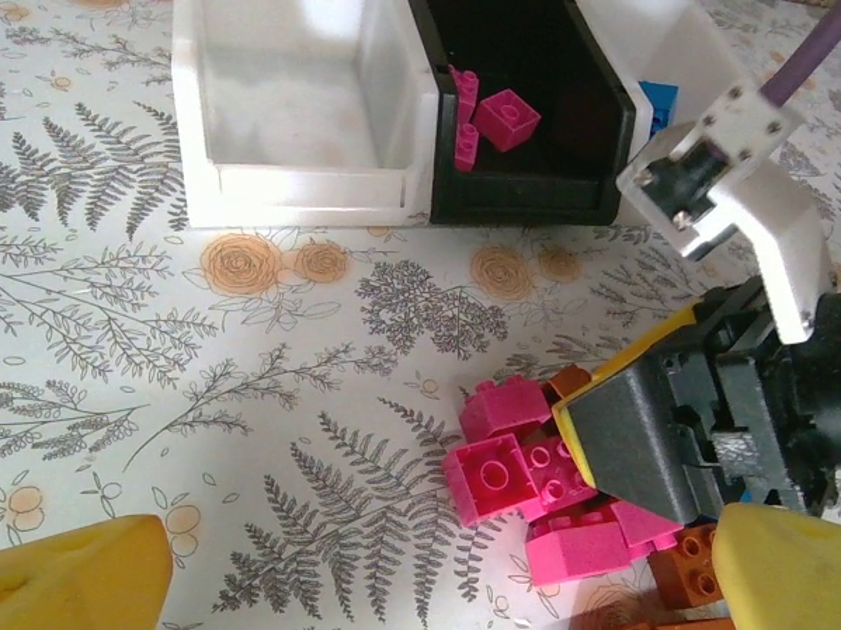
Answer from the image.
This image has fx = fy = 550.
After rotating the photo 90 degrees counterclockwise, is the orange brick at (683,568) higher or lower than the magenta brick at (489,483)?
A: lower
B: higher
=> B
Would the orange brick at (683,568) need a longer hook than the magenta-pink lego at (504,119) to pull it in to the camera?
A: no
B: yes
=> A
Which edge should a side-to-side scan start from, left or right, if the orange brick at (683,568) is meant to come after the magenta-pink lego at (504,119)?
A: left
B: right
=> A
